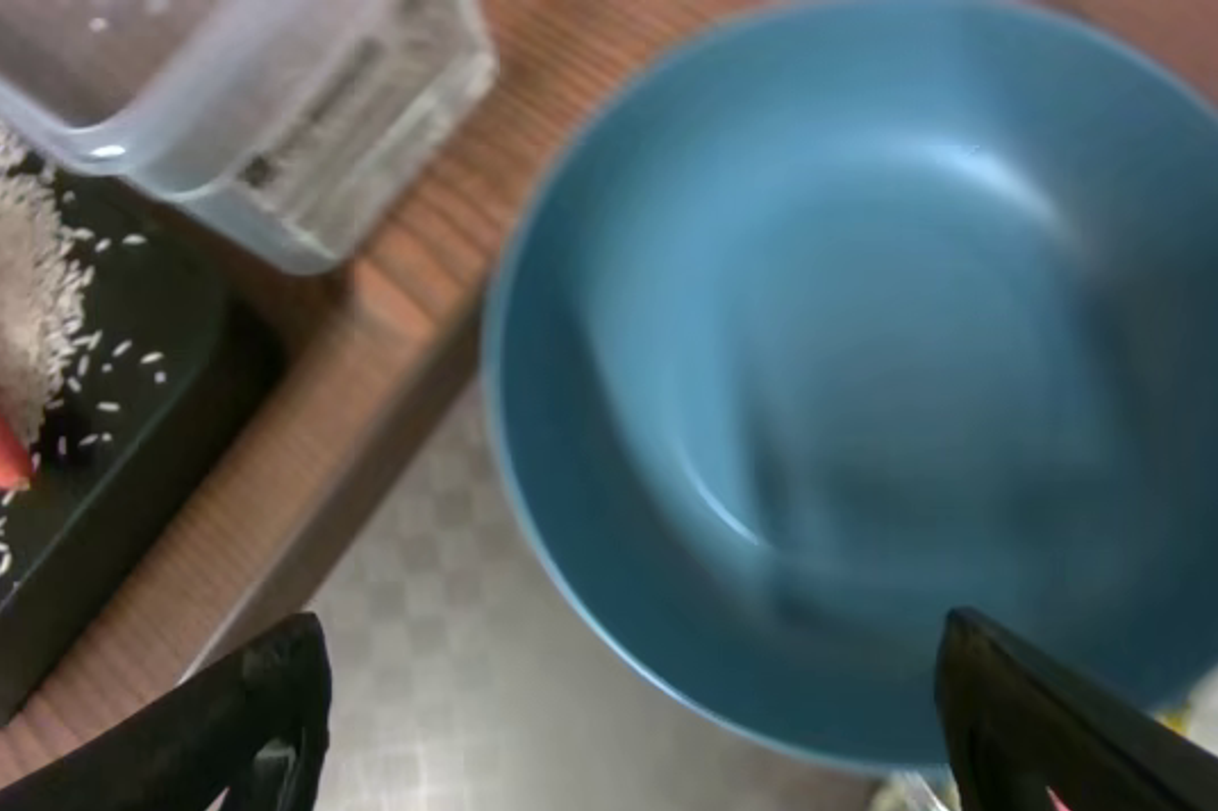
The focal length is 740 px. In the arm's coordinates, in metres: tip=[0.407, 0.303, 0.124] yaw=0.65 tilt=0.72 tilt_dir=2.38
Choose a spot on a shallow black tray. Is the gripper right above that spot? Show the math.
Shallow black tray: pixel (103, 500)
Going straight down, the gripper lands at: (690, 649)
Error right in the image ≈ -0.166 m
Error up in the image ≈ 0.038 m
Image right, in the arm's axes = (cos(yaw), sin(yaw)) = (cos(0.65), sin(0.65)) = (0.796, 0.605)
Image up, in the arm's axes = (-sin(yaw), cos(yaw)) = (-0.605, 0.796)
Move = error right · image right + error up · image up = -0.166 · (0.796, 0.605) + 0.038 · (-0.605, 0.796) = (-0.155, -0.070) m
Goal = tip + move = (0.407, 0.303) + (-0.155, -0.070) = (0.252, 0.233) m
Length of the move = √((-0.155)² + (-0.070)²) = 0.170 m
Lined up (within 0.02 m)? 0.170 ≥ 0.02, so no
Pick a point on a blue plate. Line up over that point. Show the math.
Blue plate: pixel (914, 360)
Going straight down, the gripper lands at: (690, 649)
Error right in the image ≈ 0.068 m
Error up in the image ≈ 0.086 m
Image right, in the arm's axes = (cos(yaw), sin(yaw)) = (cos(0.65), sin(0.65)) = (0.796, 0.605)
Image up, in the arm's axes = (-sin(yaw), cos(yaw)) = (-0.605, 0.796)
Move = error right · image right + error up · image up = 0.068 · (0.796, 0.605) + 0.086 · (-0.605, 0.796) = (0.002, 0.110) m
Goal = tip + move = (0.407, 0.303) + (0.002, 0.110) = (0.409, 0.413) m
Length of the move = √(0.002² + 0.110²) = 0.110 m
Lined up before the move (within 0.02 m)? 0.110 ≥ 0.02, so no
